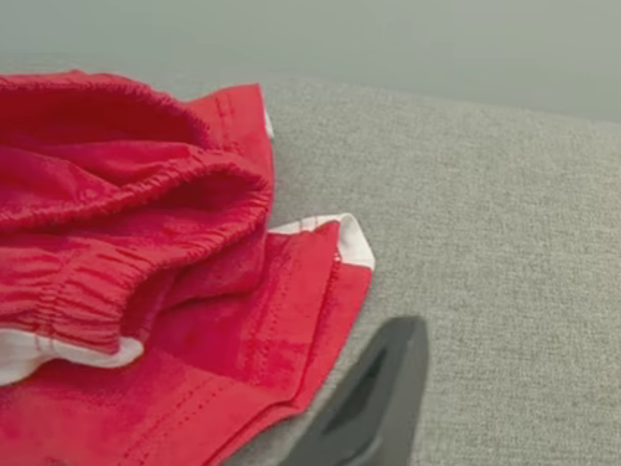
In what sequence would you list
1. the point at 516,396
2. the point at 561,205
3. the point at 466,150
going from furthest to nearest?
the point at 466,150, the point at 561,205, the point at 516,396

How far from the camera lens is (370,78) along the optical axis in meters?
0.691

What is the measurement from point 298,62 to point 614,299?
49.9 centimetres

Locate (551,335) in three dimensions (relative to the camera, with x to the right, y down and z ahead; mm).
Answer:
(79, 34, 232)

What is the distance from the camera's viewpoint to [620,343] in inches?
8.93

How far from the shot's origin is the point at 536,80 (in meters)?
0.654

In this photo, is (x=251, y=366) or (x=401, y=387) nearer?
(x=401, y=387)

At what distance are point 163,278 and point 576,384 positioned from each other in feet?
0.411

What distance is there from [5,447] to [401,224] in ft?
0.481

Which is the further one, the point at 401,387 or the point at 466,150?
the point at 466,150

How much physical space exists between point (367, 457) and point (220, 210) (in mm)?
170

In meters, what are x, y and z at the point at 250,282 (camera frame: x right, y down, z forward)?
(-0.017, 0.016, 0.239)

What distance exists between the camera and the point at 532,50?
64.1cm

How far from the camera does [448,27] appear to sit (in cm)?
64.8

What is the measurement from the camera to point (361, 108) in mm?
369

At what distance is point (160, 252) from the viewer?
20.8 cm

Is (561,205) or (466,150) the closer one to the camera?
(561,205)

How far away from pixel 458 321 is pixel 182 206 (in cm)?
9.3

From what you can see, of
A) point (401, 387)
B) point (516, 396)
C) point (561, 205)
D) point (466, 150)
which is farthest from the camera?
point (466, 150)

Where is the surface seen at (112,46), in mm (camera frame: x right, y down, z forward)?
(-165, -162, 730)

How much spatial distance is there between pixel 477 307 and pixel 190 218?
0.313 feet

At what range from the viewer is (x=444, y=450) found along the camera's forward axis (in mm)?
200

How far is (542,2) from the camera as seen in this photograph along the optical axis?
24.25 inches
